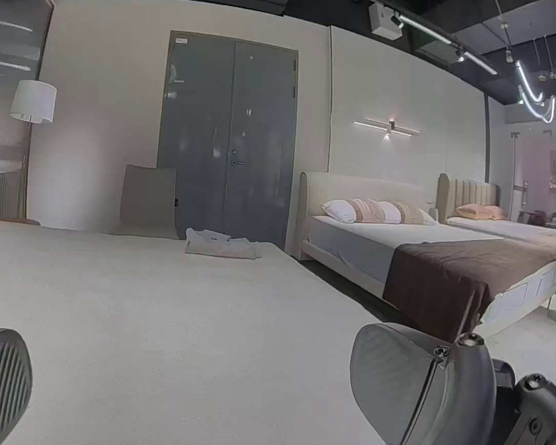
How far off is the spot at (445, 215) from whoever took this picture in centimetres? Tell me briefly. Answer: 395 cm.
Work out how far the spot at (170, 407) is from the spot at (414, 116). I need it in centimetres. Answer in a sentence. Answer: They're about 433 cm apart.
Which is closest to the camera between the spot at (414, 116) and the spot at (100, 103)? Answer in a sentence. Answer: That would be the spot at (100, 103).
